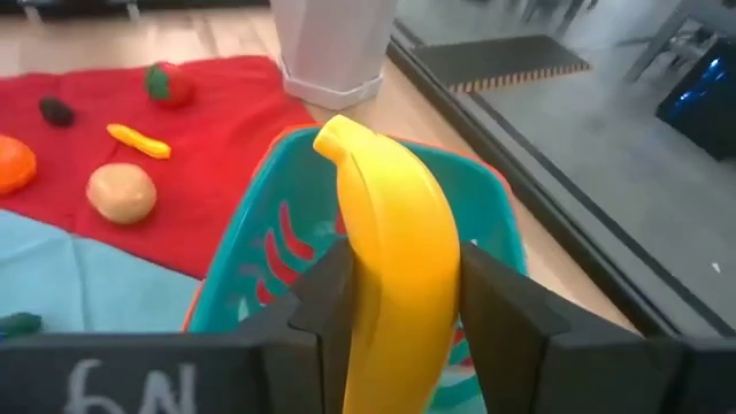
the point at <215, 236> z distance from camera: 29.9 centimeters
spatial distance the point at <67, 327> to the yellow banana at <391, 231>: 25.8 centimeters
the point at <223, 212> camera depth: 31.5 centimeters
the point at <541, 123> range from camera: 210.0 centimeters
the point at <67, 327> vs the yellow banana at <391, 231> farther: the point at <67, 327>
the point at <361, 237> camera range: 9.8 centimeters
